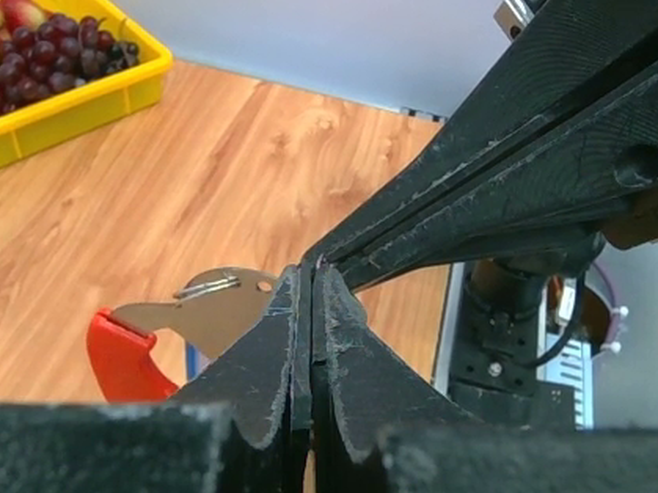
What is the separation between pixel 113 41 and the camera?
72.2cm

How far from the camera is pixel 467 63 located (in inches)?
31.69

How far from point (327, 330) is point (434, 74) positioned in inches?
30.20

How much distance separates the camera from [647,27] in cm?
11.7

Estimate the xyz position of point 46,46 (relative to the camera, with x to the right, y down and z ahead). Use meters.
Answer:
(-0.280, -0.199, 0.654)

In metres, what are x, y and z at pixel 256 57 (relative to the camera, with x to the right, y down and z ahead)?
(-0.094, -0.248, 0.871)

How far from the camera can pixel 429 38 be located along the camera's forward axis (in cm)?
79.3

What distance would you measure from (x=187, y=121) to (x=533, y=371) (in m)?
0.441

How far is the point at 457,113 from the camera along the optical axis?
14.5cm

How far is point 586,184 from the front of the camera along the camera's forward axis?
5.26 inches

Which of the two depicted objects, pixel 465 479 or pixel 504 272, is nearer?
pixel 465 479

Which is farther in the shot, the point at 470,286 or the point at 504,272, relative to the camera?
the point at 470,286

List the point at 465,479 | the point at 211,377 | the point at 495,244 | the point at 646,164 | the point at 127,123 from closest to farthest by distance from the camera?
the point at 465,479
the point at 211,377
the point at 646,164
the point at 495,244
the point at 127,123

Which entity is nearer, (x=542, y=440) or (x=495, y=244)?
(x=542, y=440)

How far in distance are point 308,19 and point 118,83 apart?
256 millimetres

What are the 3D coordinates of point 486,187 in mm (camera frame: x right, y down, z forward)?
(33, -13, 143)

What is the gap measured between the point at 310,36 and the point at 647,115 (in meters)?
0.749

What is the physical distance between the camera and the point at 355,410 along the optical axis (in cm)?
7.6

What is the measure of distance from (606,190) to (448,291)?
19.78 inches

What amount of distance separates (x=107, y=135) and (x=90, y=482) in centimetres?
73.0

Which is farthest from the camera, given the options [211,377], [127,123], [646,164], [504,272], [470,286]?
[127,123]

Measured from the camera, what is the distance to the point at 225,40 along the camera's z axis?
86.4 centimetres

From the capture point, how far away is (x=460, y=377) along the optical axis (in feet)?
1.855
